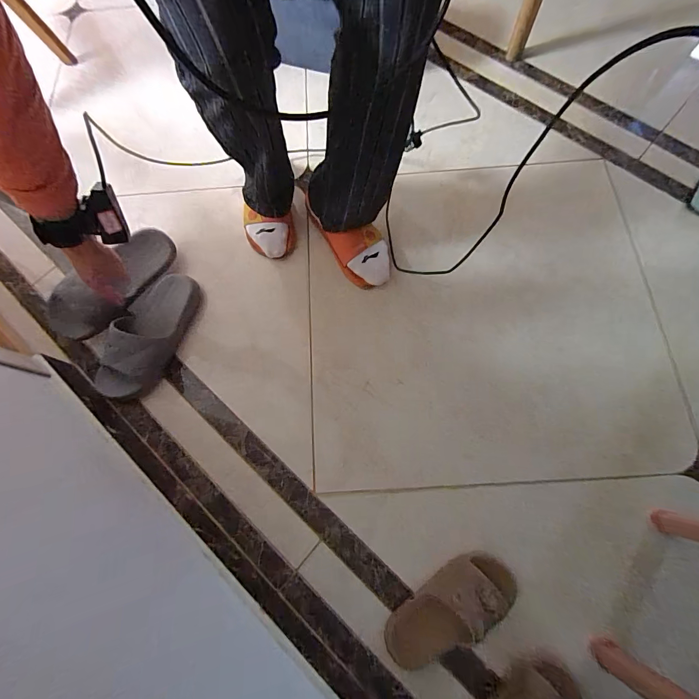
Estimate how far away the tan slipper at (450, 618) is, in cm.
55.0
